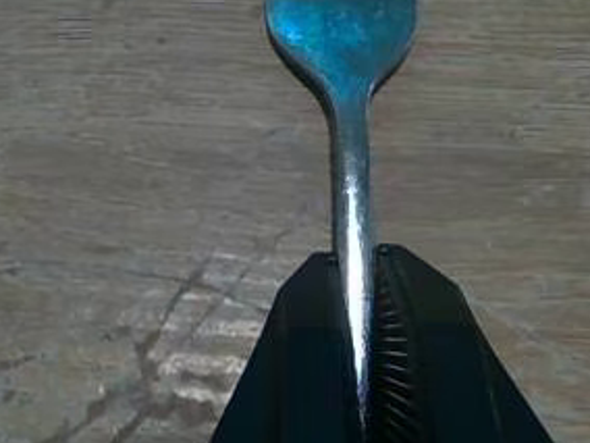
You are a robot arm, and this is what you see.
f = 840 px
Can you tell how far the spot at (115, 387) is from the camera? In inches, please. Looks like 4.4 in.
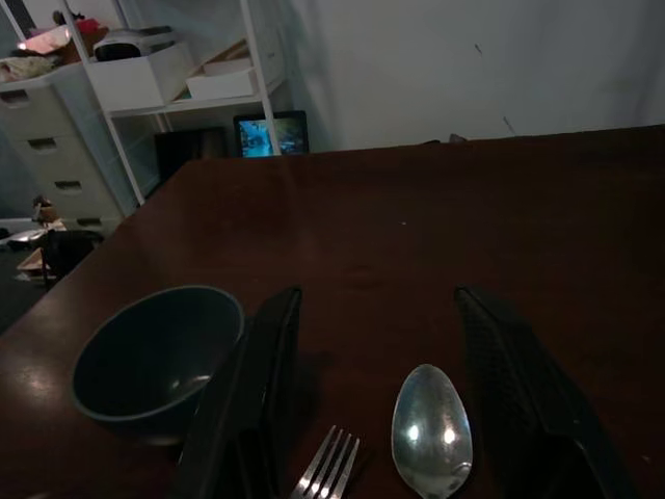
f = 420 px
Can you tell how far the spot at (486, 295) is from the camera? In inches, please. Looks like 3.8 in.
